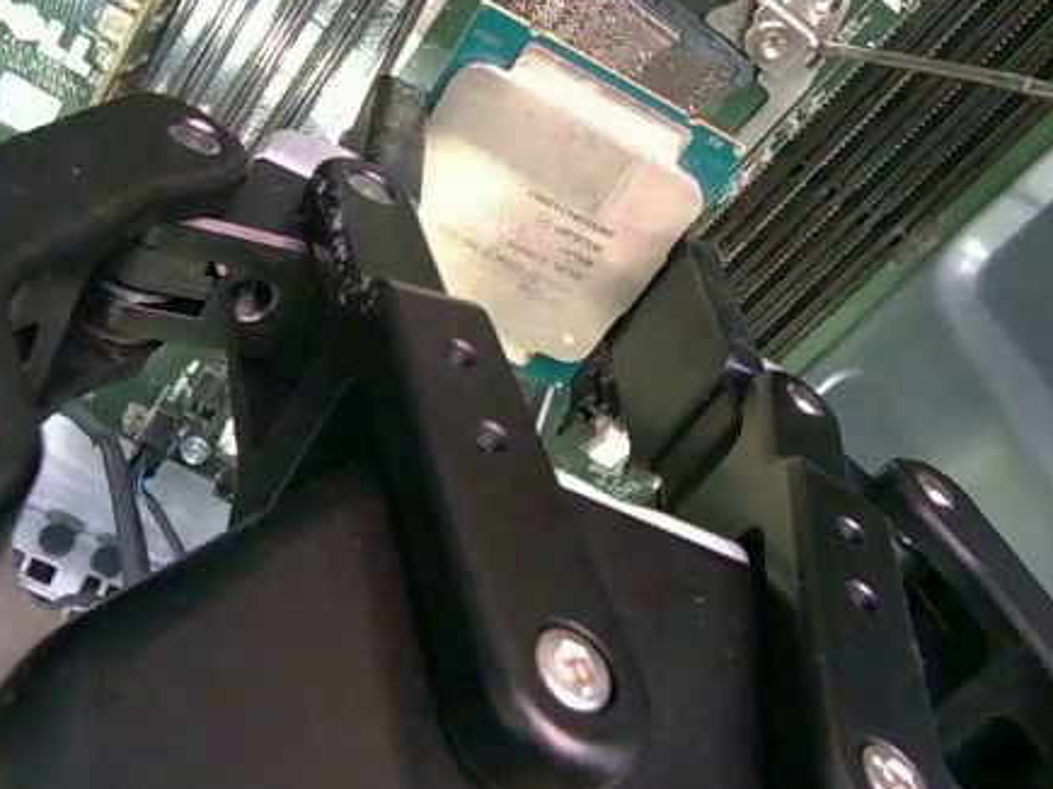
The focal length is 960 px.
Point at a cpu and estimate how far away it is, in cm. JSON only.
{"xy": [562, 221], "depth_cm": 14.4}
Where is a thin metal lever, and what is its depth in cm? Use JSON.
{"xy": [986, 76], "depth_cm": 15.0}
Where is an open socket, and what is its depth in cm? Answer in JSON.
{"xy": [635, 8], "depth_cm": 19.0}
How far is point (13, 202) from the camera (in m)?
0.082
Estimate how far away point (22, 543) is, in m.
0.286
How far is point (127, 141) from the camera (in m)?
0.098
